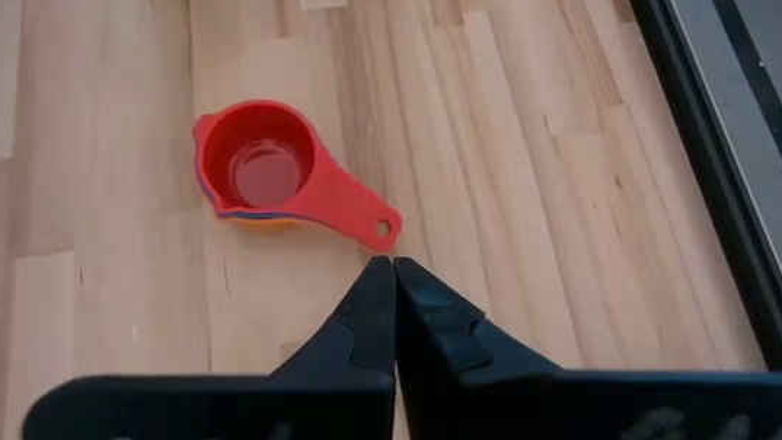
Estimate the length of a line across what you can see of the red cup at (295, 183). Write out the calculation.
Real span ≈ 6.5 cm
Endpoints: (288, 220), (309, 123)
Span in pixels = √((309 - 288)² + (220 - 123)²) = 99 px
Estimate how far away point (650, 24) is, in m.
0.404
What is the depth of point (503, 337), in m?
0.069
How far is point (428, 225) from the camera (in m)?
0.352
